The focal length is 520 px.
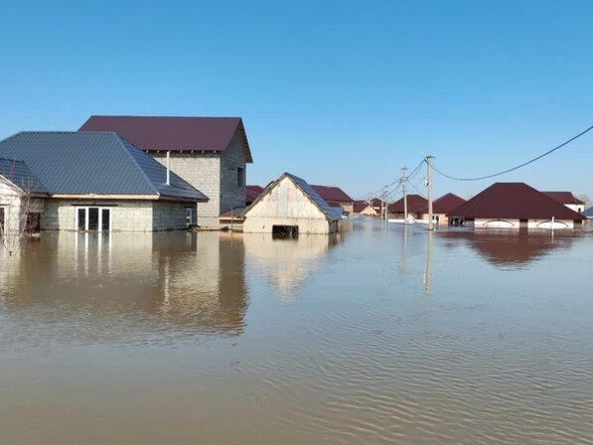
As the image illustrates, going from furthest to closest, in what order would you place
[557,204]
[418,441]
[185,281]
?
[557,204] > [185,281] > [418,441]

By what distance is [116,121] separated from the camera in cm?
4328

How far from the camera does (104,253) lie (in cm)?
1856

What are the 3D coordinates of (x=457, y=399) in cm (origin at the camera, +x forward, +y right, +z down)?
(504, 158, 174)

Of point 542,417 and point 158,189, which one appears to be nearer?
point 542,417

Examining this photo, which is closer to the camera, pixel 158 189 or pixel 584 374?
pixel 584 374

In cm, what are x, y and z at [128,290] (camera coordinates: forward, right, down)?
(1096, -353, 143)

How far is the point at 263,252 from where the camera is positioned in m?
20.4

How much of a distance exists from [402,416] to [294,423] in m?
0.98

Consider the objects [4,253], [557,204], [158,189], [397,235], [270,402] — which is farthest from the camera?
[557,204]

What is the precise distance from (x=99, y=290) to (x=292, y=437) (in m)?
7.76

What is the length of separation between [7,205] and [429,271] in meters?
23.0

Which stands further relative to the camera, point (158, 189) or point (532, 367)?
point (158, 189)

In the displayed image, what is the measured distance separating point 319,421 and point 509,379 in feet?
7.78

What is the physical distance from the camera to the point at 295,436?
14.1 feet

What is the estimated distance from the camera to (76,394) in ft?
16.7

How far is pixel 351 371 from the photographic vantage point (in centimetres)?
588

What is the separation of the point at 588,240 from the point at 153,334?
32644mm

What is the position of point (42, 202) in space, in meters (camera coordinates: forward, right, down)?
(30.04, -14.58, -1.17)

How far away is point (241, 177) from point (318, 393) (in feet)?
136

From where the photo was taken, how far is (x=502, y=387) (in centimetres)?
536

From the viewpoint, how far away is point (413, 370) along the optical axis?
19.3ft

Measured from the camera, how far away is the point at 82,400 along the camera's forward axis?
4953 mm
